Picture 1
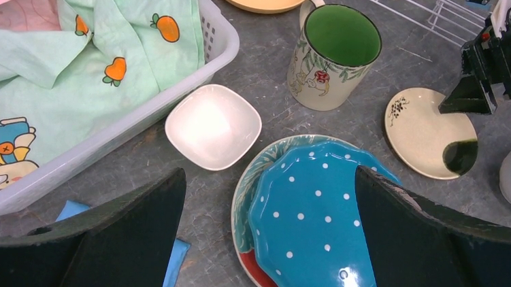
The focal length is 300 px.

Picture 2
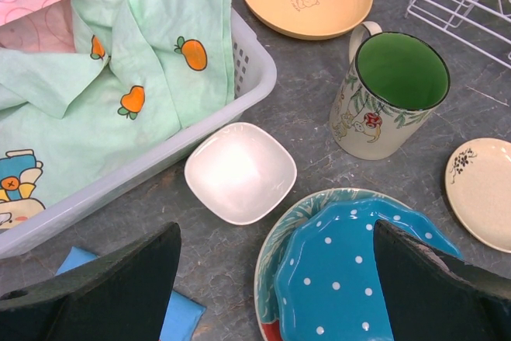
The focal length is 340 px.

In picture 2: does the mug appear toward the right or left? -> right
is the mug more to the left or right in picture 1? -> right
